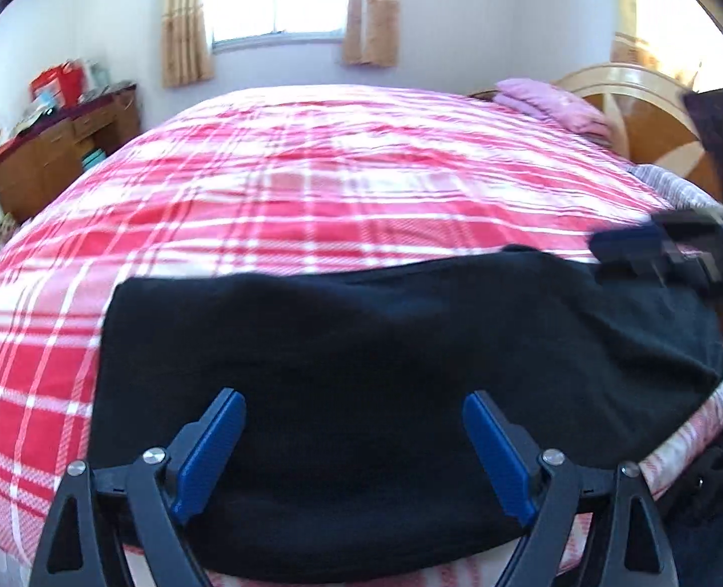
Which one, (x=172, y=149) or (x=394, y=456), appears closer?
(x=394, y=456)

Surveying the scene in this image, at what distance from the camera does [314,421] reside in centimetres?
11.1

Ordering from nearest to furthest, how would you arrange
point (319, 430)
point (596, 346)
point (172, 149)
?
point (319, 430), point (596, 346), point (172, 149)

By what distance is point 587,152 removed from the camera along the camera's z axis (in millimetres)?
730

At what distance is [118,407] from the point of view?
0.092m

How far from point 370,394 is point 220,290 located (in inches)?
3.26

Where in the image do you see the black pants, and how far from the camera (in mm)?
[386,367], 131 mm

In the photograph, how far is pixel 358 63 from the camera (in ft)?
5.600

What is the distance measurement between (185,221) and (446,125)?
22.45 inches

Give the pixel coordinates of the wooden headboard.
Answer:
[637, 102]

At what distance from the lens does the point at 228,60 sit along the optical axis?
1585 millimetres

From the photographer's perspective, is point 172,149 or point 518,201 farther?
point 172,149

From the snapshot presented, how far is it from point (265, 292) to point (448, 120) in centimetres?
69.4

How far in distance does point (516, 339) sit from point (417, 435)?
3.23 inches

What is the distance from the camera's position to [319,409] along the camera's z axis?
115 mm

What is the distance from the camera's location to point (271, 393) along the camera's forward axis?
11.5 centimetres

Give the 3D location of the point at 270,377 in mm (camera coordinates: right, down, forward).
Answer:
(-37, 34, 119)

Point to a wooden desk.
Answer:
[54, 152]

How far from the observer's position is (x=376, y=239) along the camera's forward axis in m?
0.223

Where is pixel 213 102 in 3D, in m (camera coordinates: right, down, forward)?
(-0.516, -0.687, 0.846)
